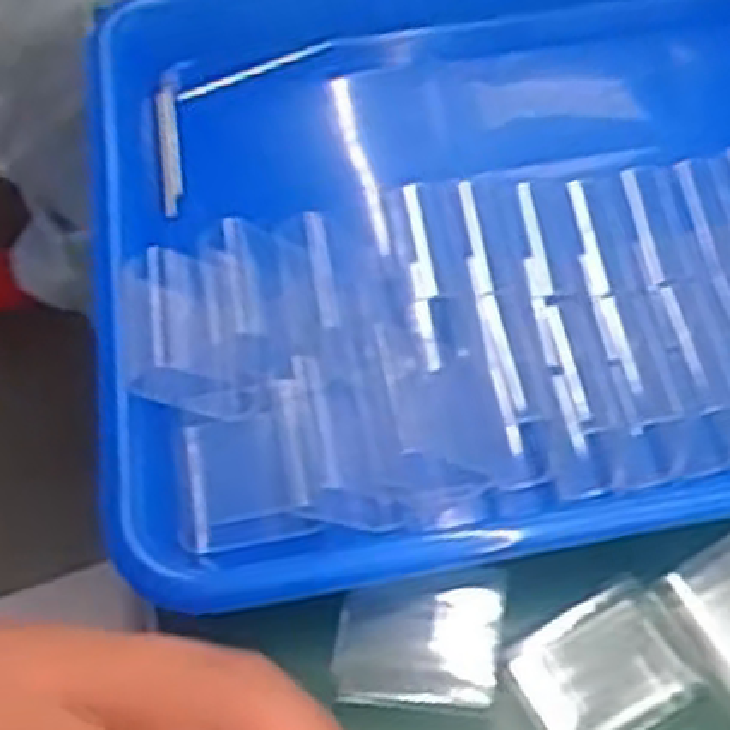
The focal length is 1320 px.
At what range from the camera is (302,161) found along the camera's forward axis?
48.4 cm

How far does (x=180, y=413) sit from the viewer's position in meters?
0.411

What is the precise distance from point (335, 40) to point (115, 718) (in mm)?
302

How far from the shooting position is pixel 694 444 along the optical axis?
395mm

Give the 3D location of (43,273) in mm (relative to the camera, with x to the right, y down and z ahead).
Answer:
(-205, -60, 876)

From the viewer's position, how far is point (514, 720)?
0.369 metres

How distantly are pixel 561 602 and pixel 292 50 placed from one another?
0.238 m

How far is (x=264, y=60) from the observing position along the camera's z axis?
494 mm

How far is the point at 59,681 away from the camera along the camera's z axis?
0.275 metres

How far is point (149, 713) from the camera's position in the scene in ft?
0.888

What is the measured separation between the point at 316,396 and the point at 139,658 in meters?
0.154

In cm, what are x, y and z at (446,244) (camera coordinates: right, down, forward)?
(2.7, -4.0, 43.1)

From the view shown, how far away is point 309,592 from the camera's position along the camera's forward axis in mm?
367

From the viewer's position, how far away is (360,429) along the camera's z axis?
1.405ft

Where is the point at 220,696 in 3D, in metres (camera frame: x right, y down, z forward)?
(-0.029, 0.066, 0.272)
